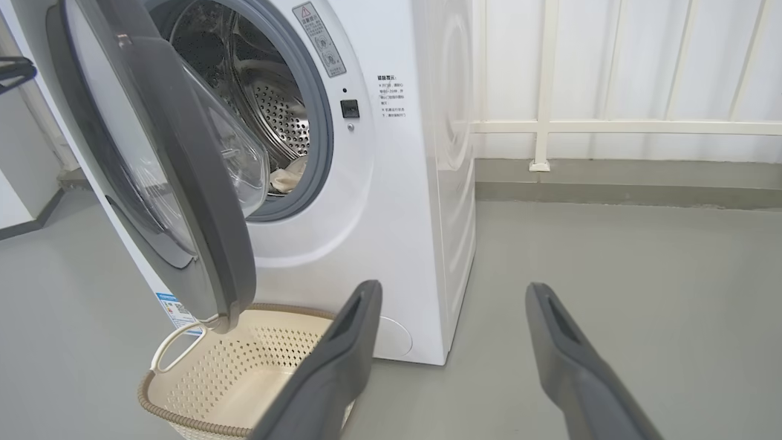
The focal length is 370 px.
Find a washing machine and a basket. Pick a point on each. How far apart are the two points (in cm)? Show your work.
Washing machine: at (298, 59), depth ≈ 41.4 cm
Basket: at (213, 391), depth ≈ 59.3 cm
Difference in the image plane ≈ 50.9 cm
Depth difference = 59.3 - 41.4 = 17.9 cm
Distance = √(difference in the image plane² + depth difference²) = √(50.9² + 17.9²) = 54.0 cm
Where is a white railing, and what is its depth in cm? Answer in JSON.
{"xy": [543, 125], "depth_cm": 109.7}
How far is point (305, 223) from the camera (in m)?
0.541
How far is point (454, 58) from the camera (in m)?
0.532
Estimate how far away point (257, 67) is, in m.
0.713
